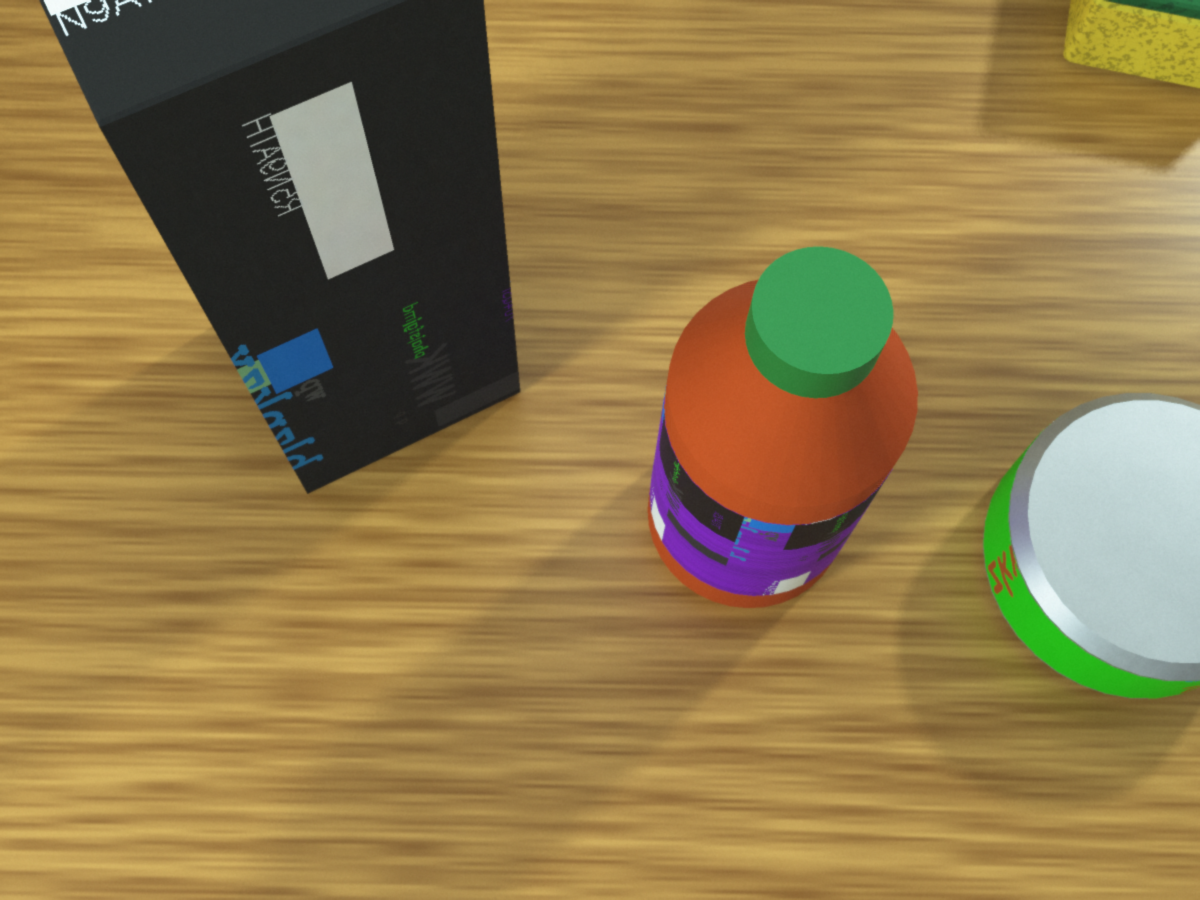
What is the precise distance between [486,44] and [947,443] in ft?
0.725

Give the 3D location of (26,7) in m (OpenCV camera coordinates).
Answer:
(-0.201, -0.155, 0.480)

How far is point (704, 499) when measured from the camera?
338 millimetres

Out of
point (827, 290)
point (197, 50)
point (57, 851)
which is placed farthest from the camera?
point (57, 851)

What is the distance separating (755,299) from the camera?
0.290m

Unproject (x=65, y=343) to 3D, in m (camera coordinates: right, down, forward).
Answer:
(-0.170, -0.034, 0.435)

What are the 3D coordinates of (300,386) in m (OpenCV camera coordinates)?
(-0.078, -0.016, 0.354)

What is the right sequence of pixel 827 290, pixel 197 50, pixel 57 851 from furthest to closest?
1. pixel 57 851
2. pixel 827 290
3. pixel 197 50

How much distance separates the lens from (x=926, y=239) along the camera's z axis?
0.454 metres

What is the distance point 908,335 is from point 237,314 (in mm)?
225

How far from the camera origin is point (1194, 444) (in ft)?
1.286

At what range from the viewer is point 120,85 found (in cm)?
23.7

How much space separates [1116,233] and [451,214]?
9.82 inches

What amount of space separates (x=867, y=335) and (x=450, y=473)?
6.77 inches

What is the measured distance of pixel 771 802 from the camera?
389 millimetres

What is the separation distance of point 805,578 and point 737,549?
41mm

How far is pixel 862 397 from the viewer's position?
30.5 centimetres

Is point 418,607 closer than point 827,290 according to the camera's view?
No

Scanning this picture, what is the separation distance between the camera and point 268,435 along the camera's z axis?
1.396 ft

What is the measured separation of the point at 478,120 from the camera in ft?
0.949

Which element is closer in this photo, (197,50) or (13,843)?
(197,50)

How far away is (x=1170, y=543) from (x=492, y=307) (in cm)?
19.9
